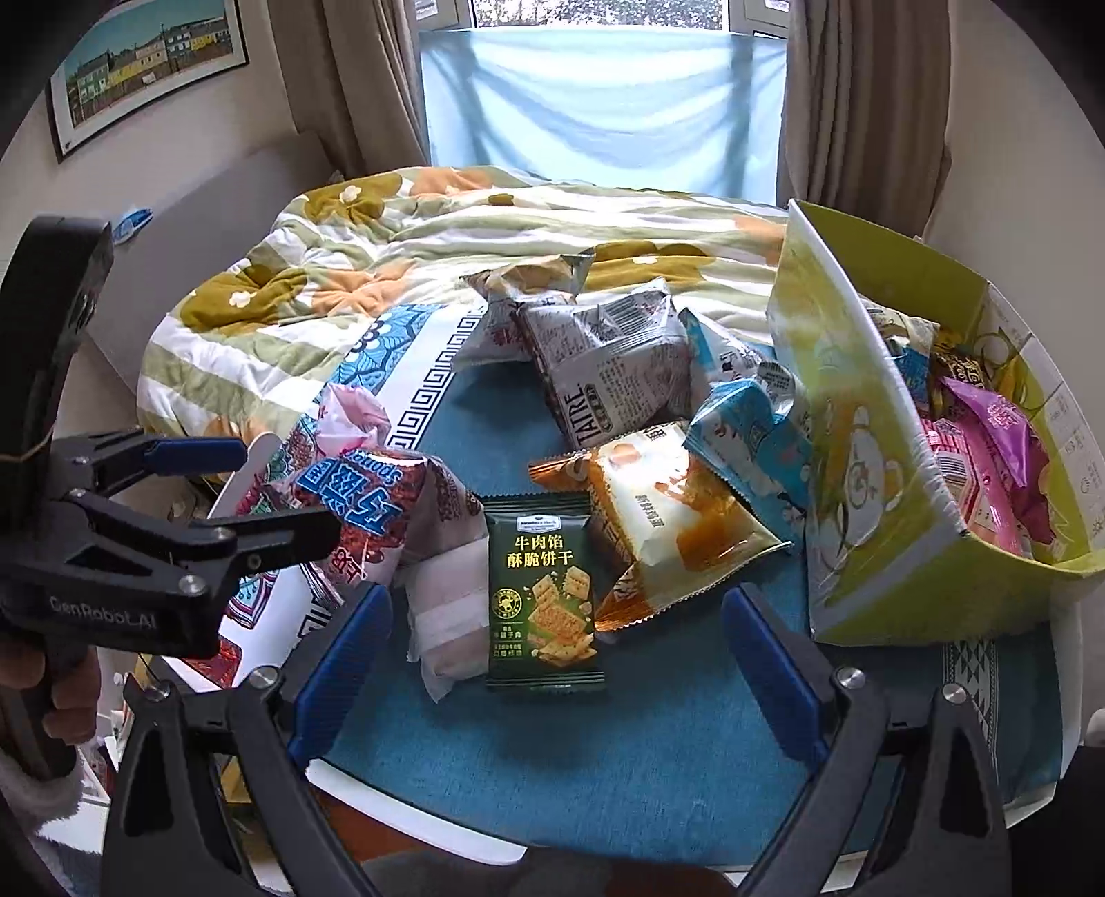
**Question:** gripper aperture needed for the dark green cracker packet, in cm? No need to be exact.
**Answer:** 4 centimeters

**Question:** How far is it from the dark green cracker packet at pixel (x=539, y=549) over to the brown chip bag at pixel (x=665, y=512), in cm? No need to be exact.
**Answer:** 6 centimeters

